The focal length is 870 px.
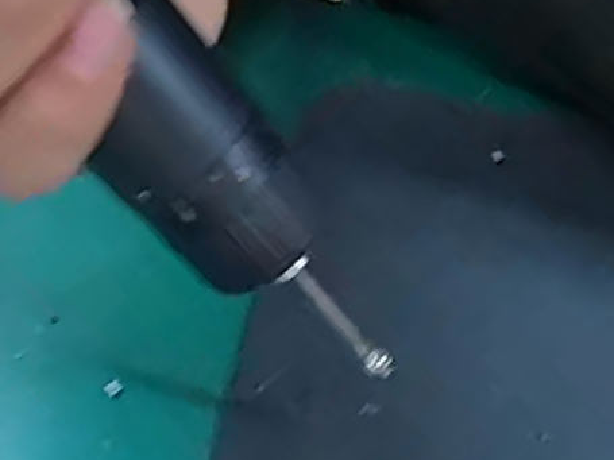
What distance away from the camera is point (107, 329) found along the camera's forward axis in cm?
27.3

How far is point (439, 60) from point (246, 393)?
0.151 m

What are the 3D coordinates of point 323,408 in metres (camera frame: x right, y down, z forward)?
(0.005, 0.054, 0.263)

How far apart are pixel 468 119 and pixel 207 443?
156 millimetres

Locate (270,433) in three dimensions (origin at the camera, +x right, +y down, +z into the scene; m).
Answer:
(-0.011, 0.061, 0.257)

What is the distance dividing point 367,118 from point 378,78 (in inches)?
0.66

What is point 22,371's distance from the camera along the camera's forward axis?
26.3cm

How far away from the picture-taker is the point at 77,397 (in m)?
0.261

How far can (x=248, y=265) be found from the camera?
18.0 cm

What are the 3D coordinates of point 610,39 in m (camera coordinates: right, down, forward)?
(0.096, -0.060, 0.282)

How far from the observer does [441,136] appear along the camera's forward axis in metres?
0.328

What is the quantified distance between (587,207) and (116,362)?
0.576 feet

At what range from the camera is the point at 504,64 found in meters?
0.331

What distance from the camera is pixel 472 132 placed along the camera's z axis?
0.328 metres

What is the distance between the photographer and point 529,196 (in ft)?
1.055

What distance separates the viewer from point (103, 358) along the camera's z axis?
26.7cm
